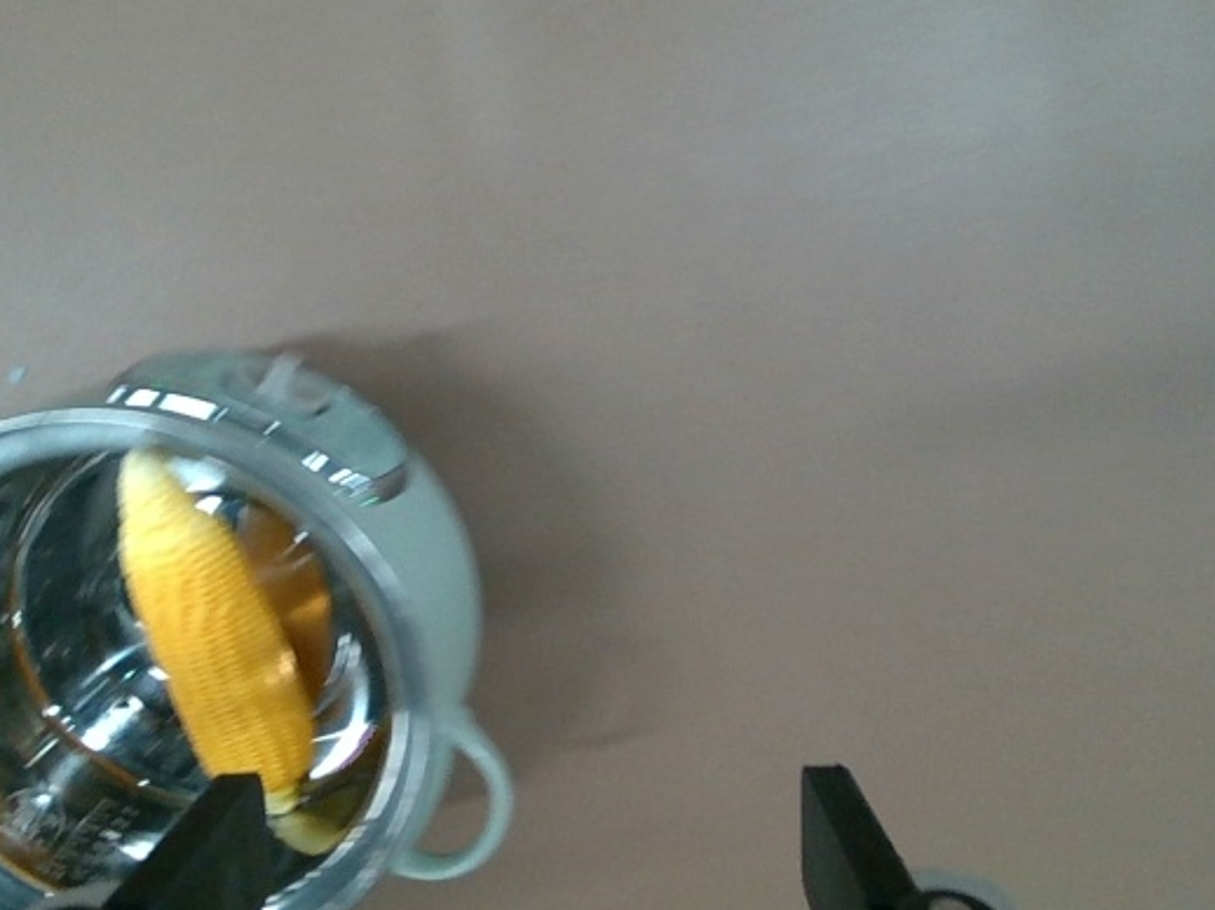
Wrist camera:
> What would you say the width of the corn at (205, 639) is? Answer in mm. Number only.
45
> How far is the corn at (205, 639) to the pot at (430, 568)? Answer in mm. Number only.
86
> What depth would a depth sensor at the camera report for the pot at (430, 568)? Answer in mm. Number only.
363
